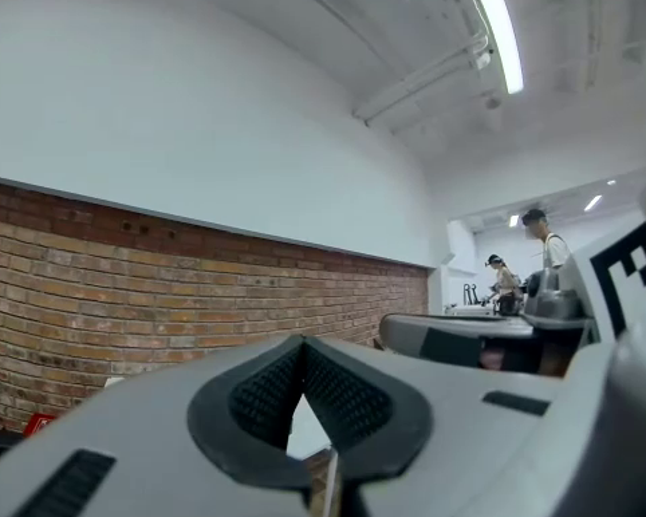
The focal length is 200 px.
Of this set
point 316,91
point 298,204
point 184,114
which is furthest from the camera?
point 316,91

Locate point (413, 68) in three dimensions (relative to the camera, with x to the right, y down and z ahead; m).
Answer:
(0.981, -1.886, 1.474)

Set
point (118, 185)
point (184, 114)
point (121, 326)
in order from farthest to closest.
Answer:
point (184, 114)
point (121, 326)
point (118, 185)

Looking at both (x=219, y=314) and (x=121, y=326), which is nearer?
(x=121, y=326)

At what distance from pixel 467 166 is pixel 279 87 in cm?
299.1

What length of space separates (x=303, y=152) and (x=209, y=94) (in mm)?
642

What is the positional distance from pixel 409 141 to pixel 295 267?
8.833ft

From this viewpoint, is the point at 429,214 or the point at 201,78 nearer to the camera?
the point at 201,78

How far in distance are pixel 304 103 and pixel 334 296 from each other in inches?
56.29

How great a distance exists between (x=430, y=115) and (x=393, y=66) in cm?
95.6

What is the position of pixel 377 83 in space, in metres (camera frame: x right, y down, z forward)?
(0.624, -1.827, 1.673)

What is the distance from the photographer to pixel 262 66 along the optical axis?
38.48 inches

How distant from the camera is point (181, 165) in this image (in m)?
0.659

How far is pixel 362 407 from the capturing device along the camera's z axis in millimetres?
70

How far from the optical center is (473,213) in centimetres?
256.2

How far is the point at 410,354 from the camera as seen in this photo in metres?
0.125

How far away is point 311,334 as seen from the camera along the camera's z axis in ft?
4.083

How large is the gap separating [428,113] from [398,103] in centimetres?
82.3

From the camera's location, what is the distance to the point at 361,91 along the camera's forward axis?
177.0cm

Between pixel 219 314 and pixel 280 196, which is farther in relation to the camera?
pixel 280 196

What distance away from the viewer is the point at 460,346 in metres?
0.100

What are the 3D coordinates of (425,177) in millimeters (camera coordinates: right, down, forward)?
(1751, -1326, 3085)

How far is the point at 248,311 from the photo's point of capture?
3.191ft
